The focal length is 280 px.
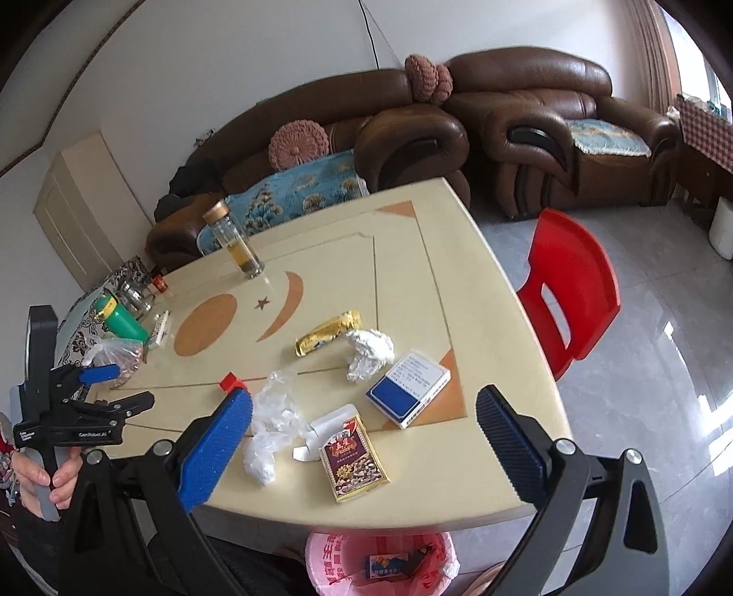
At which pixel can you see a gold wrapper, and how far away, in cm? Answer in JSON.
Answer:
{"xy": [328, 338], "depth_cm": 41.6}

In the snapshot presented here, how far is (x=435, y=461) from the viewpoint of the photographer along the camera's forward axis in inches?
10.35

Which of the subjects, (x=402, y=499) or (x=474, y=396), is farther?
(x=474, y=396)

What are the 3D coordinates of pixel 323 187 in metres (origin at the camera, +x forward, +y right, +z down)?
(1.137, -0.174, -0.532)

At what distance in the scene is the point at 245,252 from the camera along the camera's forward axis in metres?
0.622

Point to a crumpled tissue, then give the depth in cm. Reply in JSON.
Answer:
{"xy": [369, 355], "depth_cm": 35.2}

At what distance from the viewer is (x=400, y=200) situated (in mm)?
692

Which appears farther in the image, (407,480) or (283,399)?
(283,399)

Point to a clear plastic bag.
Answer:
[270, 428]

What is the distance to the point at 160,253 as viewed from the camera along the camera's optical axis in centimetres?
139.1

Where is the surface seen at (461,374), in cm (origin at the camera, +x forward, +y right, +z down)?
(32.4, 12.0, 7.9)

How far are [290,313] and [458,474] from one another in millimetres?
390

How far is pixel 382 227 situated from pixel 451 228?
0.527ft

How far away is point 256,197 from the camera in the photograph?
1275mm

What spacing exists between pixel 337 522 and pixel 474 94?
1804 millimetres

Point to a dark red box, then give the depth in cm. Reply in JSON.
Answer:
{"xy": [352, 460], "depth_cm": 27.0}

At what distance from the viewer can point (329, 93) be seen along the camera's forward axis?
129.2 cm

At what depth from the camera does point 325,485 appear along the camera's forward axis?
0.909ft

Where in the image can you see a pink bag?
[380, 562]

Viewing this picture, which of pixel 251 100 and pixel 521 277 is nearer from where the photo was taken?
pixel 521 277

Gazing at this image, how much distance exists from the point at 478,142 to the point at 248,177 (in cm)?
136.5

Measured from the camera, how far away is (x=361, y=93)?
1282 mm

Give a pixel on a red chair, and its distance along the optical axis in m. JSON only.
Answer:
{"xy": [572, 284], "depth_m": 0.415}
